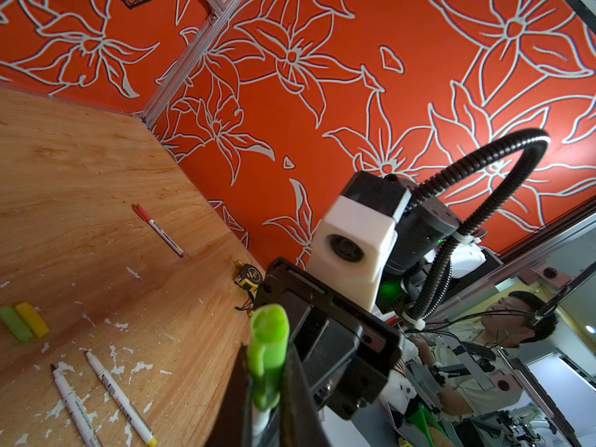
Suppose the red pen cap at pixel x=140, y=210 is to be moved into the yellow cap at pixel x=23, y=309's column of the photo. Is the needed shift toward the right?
No
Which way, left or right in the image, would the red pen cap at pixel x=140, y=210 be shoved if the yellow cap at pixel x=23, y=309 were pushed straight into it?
Right
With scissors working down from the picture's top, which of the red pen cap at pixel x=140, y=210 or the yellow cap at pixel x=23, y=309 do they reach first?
The red pen cap
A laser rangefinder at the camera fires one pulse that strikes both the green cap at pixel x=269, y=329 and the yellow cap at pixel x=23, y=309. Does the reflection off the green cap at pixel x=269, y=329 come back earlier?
Yes
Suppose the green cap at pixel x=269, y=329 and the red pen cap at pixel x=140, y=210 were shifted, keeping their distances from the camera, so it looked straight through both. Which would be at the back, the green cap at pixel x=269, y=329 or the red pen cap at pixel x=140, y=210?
The red pen cap
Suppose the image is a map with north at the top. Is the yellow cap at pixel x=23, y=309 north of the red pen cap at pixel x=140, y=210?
No
